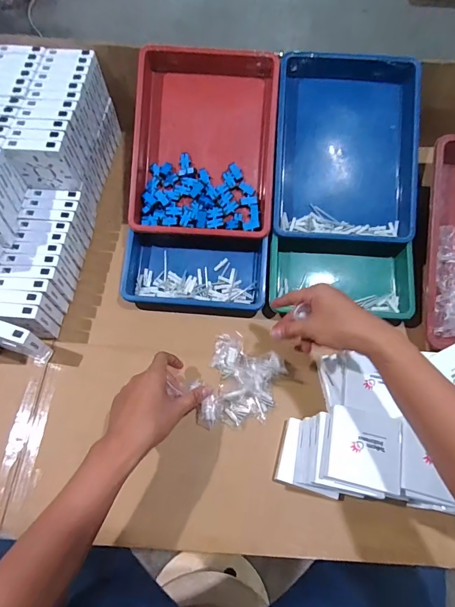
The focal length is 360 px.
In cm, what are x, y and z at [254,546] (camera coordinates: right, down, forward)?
(3.6, 32.4, 48.0)

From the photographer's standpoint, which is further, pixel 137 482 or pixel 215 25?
pixel 215 25

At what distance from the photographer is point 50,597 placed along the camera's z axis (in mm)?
345

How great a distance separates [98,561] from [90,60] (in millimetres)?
774

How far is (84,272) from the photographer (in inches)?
25.18

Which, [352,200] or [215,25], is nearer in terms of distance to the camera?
[352,200]

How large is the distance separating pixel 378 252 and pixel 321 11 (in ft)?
7.440

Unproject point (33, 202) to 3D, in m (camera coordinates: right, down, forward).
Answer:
(-0.326, -0.169, 0.604)

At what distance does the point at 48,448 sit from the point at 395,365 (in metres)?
0.485

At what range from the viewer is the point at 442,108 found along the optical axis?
66.2 centimetres

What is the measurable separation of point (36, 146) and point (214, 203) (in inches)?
11.11

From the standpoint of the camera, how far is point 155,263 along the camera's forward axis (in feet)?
2.085

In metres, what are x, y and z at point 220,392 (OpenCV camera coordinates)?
(-0.011, 0.136, 0.552)

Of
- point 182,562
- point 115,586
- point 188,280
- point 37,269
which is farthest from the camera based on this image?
point 182,562

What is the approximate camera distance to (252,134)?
2.090 feet

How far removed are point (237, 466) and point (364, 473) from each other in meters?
0.183

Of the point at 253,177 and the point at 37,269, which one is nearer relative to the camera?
the point at 37,269

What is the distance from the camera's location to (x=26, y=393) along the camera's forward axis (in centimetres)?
55.2

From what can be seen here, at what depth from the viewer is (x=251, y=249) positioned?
635mm

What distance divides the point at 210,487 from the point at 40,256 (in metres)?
0.427

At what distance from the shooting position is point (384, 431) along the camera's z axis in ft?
1.447

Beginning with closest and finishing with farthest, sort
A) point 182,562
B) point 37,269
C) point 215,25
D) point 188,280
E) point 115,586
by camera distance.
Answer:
point 115,586
point 37,269
point 188,280
point 182,562
point 215,25

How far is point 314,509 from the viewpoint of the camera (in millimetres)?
500
